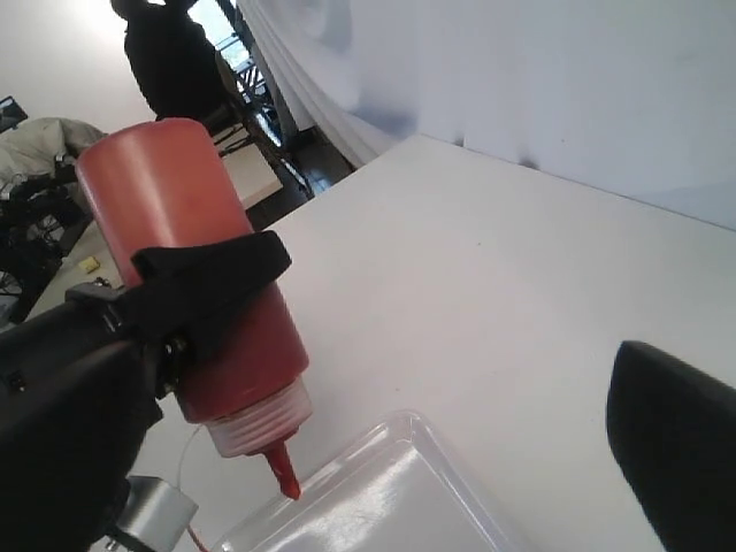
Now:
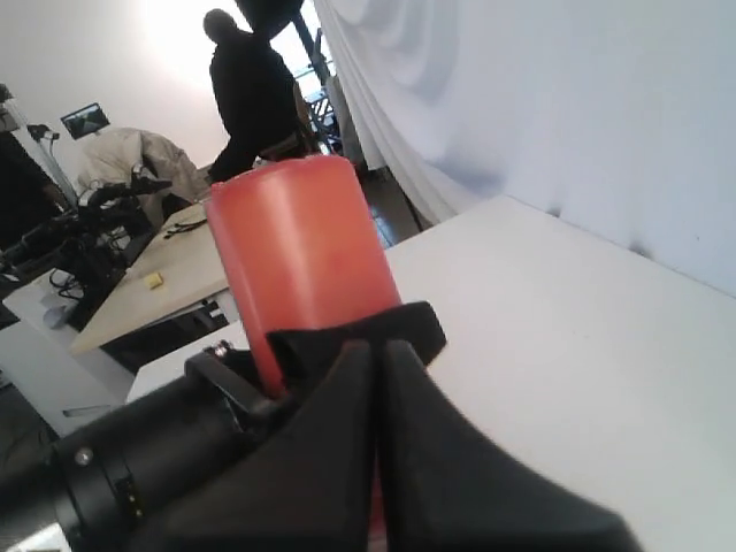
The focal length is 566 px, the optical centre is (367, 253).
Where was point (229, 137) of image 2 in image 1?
[156, 116]
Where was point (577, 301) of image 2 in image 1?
[475, 216]
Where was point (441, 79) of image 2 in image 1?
[343, 27]
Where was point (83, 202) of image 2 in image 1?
[4, 196]
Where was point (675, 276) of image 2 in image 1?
[556, 181]
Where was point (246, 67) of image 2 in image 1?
[163, 41]
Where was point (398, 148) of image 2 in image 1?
[322, 105]
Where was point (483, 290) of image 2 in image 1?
[396, 220]
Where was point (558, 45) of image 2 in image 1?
out of view
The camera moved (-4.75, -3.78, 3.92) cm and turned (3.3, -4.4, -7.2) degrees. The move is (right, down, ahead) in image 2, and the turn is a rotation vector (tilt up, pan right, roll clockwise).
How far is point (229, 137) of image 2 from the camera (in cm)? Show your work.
Match in image 1: (156, 116)
Lens distortion: small
Corrected for the turn = (156, 116) rotated by (-3.3, 4.4, 7.2) degrees = (222, 131)
Disparity in x = 222 - 229 = -7 px, too small to triangulate
Depth ≈ 368.3 cm
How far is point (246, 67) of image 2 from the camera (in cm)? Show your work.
Match in image 1: (163, 41)
Lens distortion: small
Corrected for the turn = (163, 41) rotated by (-3.3, 4.4, 7.2) degrees = (239, 62)
Disparity in x = 239 - 246 = -7 px, too small to triangulate
Depth ≈ 345.8 cm
